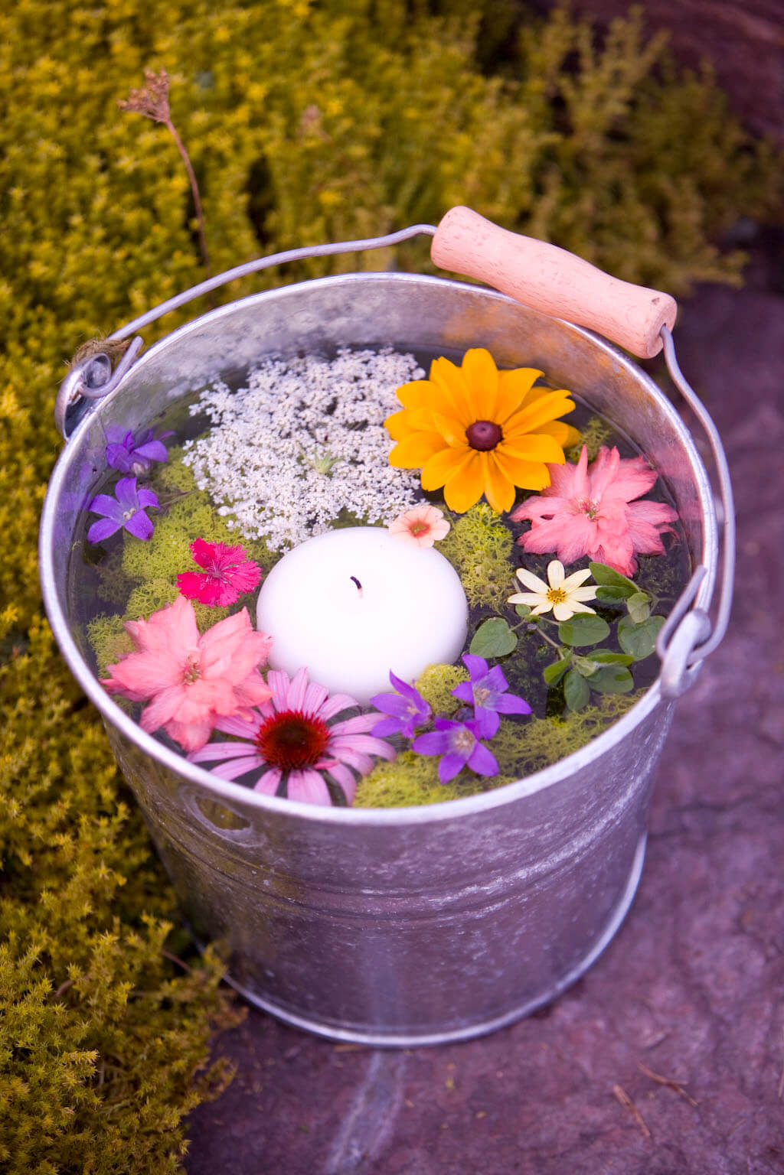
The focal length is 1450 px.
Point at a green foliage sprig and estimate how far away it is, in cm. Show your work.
Location: (586, 638)
Opposite edges: (472, 652), (661, 626)
Size in the image = sqrt((661 - 472)**2 + (652 - 626)**2) = 191 px
Real size ~ 6.9 cm
Depth = focal length * real size / size in the image = 1450 * 6.9 / 191 = 52.4 cm
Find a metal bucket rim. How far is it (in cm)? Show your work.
Location: (316, 811)
Opposite edges: (53, 633), (716, 561)
Size in the image = sqrt((716 - 53)**2 + (633 - 561)**2) = 667 px
Real size ~ 21.3 cm
Depth = focal length * real size / size in the image = 1450 * 21.3 / 667 = 46.3 cm
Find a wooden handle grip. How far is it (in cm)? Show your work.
Location: (553, 281)
Opposite edges: (437, 229), (670, 328)
Size in the image = sqrt((670 - 437)**2 + (328 - 229)**2) = 253 px
Real size ~ 9.5 cm
Depth = focal length * real size / size in the image = 1450 * 9.5 / 253 = 54.4 cm
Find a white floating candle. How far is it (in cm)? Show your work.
Location: (362, 611)
Opposite edges: (256, 611), (465, 611)
Size in the image = 465 - 256 = 209 px
Real size ~ 7.5 cm
Depth = focal length * real size / size in the image = 1450 * 7.5 / 209 = 52.0 cm
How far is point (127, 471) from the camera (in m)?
0.580
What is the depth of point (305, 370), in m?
0.614
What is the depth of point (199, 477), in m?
0.583
